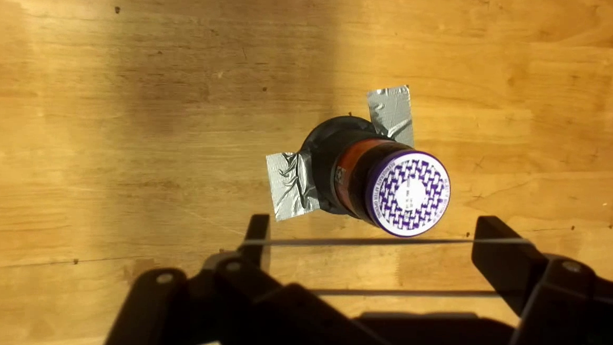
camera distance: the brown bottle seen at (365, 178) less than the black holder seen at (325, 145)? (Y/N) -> Y
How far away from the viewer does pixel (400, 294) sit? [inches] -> 17.7 inches
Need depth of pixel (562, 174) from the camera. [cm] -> 47.5 centimetres
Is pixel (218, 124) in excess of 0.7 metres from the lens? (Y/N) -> N
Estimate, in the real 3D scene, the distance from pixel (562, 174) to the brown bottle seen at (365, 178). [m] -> 0.334 metres
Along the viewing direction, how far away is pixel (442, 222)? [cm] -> 44.5 centimetres
